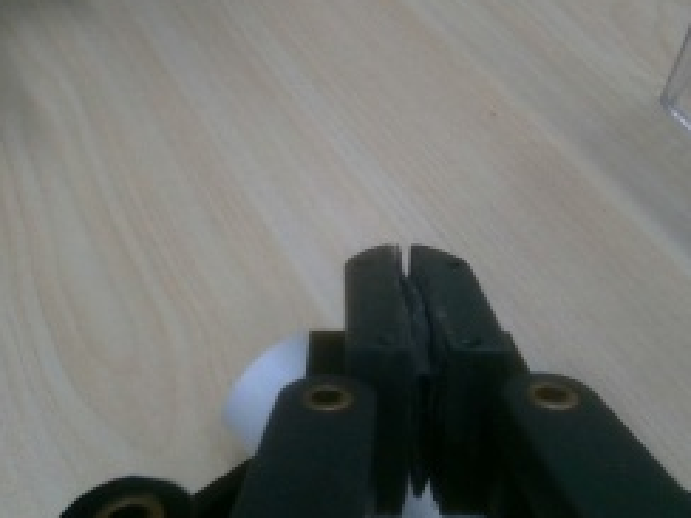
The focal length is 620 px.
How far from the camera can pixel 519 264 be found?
15.5 centimetres

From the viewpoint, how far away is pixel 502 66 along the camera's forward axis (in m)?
0.19

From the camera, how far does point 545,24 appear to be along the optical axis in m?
0.20

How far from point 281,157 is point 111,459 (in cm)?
9.1

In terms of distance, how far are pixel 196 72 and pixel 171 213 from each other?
5.4 cm

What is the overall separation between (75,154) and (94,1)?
0.07m

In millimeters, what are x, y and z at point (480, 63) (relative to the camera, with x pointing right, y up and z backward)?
(42, 61, -190)

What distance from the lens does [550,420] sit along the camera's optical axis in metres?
0.07

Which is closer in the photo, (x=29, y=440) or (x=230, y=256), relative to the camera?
(x=29, y=440)

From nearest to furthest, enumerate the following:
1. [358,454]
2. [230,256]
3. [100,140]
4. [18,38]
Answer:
[358,454] < [230,256] < [100,140] < [18,38]

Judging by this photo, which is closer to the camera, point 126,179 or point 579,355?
point 579,355

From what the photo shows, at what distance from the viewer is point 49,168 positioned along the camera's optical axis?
0.596 ft

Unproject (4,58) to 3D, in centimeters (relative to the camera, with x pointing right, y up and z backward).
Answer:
(-11.6, 6.8, -20.7)

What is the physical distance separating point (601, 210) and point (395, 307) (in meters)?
0.10

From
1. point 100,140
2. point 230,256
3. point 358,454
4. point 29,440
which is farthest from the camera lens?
point 100,140

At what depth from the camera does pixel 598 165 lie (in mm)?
168

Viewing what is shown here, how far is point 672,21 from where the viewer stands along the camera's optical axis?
193mm

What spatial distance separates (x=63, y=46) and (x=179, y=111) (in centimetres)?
5.5

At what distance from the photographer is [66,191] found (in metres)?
0.18

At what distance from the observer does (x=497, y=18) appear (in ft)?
0.66

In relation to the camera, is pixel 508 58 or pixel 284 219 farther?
pixel 508 58

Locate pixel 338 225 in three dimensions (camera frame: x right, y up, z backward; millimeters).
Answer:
(-2, 9, -165)

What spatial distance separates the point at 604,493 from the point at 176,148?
156mm
